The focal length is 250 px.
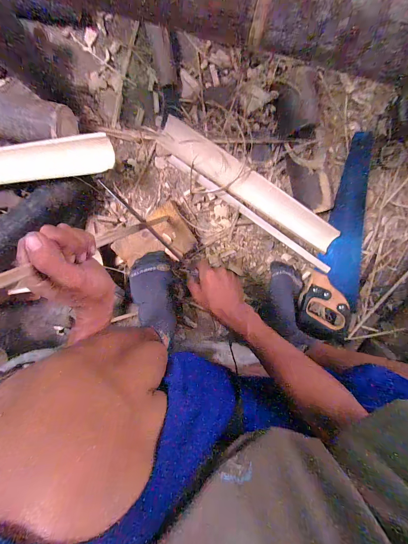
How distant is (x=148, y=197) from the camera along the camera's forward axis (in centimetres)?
56.1

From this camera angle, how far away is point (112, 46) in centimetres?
49.7

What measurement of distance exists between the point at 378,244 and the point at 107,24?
73.9 centimetres

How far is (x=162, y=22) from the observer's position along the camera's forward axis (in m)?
0.484

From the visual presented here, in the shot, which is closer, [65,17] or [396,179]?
[65,17]

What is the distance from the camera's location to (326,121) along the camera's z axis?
0.533 m

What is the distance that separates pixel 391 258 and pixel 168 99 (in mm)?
622

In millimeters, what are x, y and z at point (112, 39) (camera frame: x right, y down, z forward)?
(-183, -466, 494)

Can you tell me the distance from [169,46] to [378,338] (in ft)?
2.580

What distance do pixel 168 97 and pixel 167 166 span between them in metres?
0.136

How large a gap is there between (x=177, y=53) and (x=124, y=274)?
475 mm

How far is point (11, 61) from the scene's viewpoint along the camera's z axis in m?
0.480

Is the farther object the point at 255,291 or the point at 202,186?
the point at 255,291

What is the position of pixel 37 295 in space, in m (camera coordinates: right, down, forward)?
(-0.177, 0.025, 0.261)

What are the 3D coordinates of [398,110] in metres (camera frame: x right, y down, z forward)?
(0.422, -0.350, 0.535)

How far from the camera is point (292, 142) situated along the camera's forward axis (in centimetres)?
53.2

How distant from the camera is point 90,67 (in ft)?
1.648

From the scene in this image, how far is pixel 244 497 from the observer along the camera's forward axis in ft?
0.626

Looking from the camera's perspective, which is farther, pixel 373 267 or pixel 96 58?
pixel 373 267

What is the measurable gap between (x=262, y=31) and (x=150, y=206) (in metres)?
0.407

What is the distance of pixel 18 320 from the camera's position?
24.7cm
